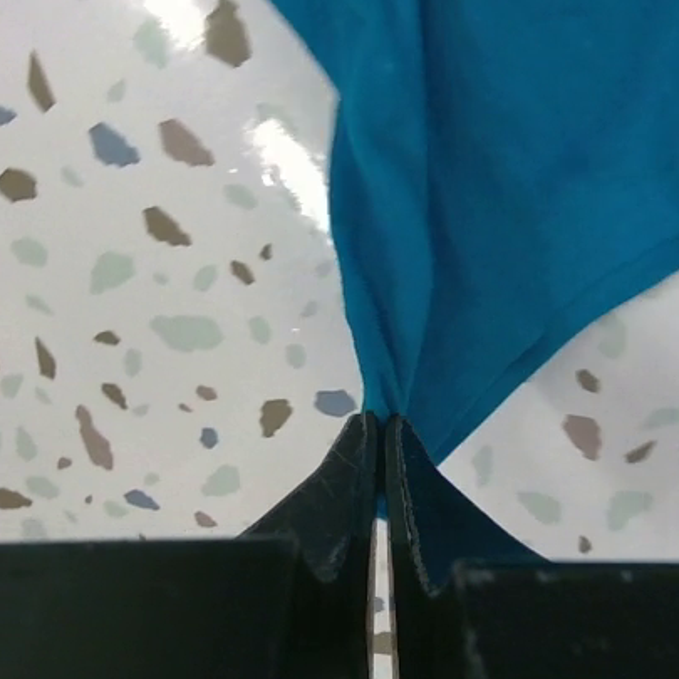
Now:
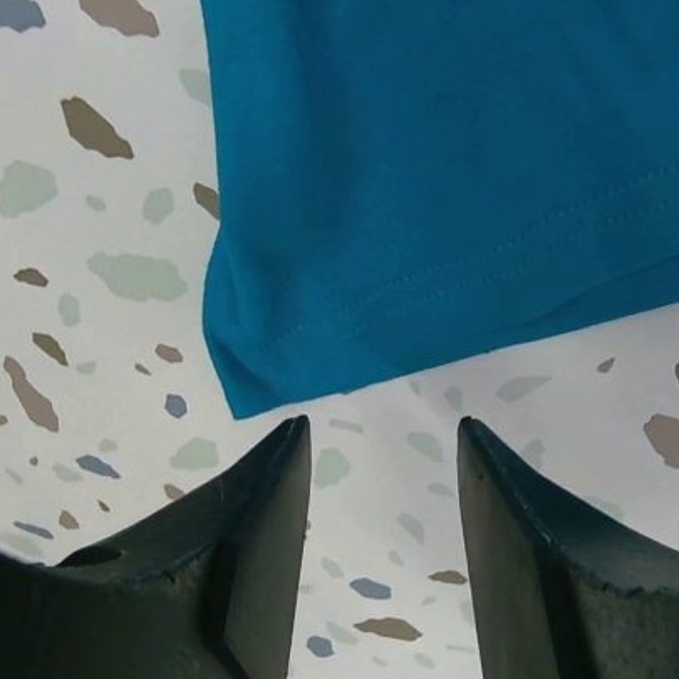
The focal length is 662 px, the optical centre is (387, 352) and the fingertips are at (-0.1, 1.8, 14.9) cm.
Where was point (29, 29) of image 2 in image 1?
[128, 164]
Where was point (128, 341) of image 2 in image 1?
[175, 384]
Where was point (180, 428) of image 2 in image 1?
[211, 457]
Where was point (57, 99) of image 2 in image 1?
[141, 208]
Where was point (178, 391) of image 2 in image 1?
[211, 424]
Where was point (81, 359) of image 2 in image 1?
[137, 403]
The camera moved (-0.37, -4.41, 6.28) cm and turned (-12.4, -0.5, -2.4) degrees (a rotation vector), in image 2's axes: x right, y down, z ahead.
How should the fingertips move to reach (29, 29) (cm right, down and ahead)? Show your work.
In image 1: (128, 164)
Lens distortion: small
With the camera's turn undone = (128, 164) rotated by (12.4, 0.5, 2.4) degrees = (123, -15)
Shift in x = 123 − 29 = 94 px
Pixels from centre = 123 − 387 = -264 px
Depth = (focal length × move right − pixels from centre × move ahead) ÷ shift = (662 × (-0.37) − (-264) × 6.28) ÷ 94 = (-244.94 − (-1657.92)) ÷ 94 = 1412.98 ÷ 94 = 15.0 cm
Right of the camera ≈ -8.2 cm
Down from the camera ≈ -7.5 cm
Offset = (right, down, depth) − fingertips = (-8.2, -7.5, 15.0) − (-0.1, 1.8, 14.9) = (-8.1, -9.3, 0.1) cm
Between the fingers? no
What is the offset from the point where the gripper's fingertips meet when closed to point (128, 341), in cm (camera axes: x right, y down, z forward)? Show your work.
In image 1: (175, 384)
Lens distortion: small
With the camera's turn undone = (175, 384) rotated by (12.4, 0.5, 2.4) degrees = (180, 231)
Shift in y = 231 − 341 = -110 px
Pixels from centre = 231 − 352 = -121 px
Depth = (focal length × move down − pixels from centre × move ahead) ÷ shift = (662 × (-4.41) − (-121) × 6.28) ÷ (-110) = (-2919.42 − (-759.88)) ÷ (-110) = -2159.54 ÷ (-110) = 19.6 cm
Right of the camera = (x − centre x) × depth ÷ focal length = (128 − 387) × 19.6 ÷ 662 = -7.7 cm
Down from the camera = (y − centre y) × depth ÷ focal length = (341 − 352) × 19.6 ÷ 662 = -0.3 cm
Offset = (right, down, depth) − fingertips = (-7.7, -0.3, 19.6) − (-0.1, 1.8, 14.9) = (-7.6, -2.1, 4.7) cm
Between the fingers? no
